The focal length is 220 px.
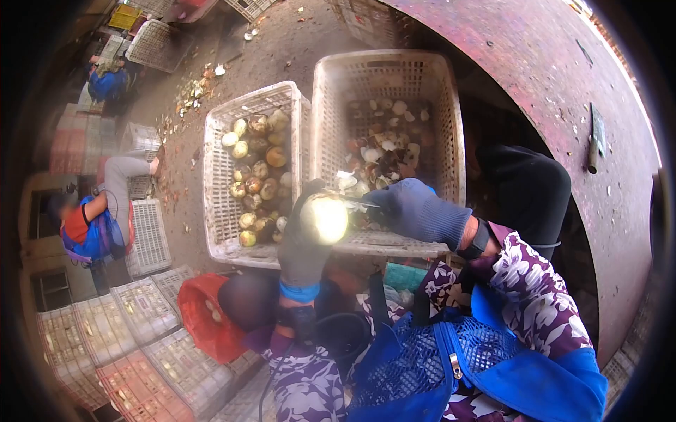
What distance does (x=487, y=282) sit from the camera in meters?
0.250

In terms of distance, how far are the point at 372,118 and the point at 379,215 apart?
539 millimetres

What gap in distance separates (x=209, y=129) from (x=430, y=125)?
75.8cm

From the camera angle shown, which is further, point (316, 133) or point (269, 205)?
point (269, 205)

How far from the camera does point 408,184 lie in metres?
0.276

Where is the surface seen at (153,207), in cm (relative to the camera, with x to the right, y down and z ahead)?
(-125.8, -4.3, 109.1)

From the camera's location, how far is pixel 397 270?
46.0cm

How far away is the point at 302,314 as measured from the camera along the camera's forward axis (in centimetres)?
27.0

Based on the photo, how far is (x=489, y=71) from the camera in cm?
29.9

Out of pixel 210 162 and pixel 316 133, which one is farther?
pixel 210 162

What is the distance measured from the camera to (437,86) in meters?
0.644

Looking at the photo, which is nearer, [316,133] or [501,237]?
[501,237]

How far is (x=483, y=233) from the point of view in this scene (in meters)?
0.239

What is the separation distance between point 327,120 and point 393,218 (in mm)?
395

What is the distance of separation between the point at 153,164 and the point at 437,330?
165.7cm

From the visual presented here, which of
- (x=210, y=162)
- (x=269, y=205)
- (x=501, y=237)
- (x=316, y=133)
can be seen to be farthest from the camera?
(x=269, y=205)

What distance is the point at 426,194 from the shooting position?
0.909ft

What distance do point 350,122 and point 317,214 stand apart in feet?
1.905

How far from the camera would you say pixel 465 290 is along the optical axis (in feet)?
1.072

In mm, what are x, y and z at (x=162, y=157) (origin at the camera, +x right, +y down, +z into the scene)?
(-1182, -379, 1083)

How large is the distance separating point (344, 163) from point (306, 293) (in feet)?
1.644

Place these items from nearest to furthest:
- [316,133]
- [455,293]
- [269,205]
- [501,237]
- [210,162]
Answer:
1. [501,237]
2. [455,293]
3. [316,133]
4. [210,162]
5. [269,205]

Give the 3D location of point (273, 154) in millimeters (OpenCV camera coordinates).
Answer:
(-220, -198, 710)
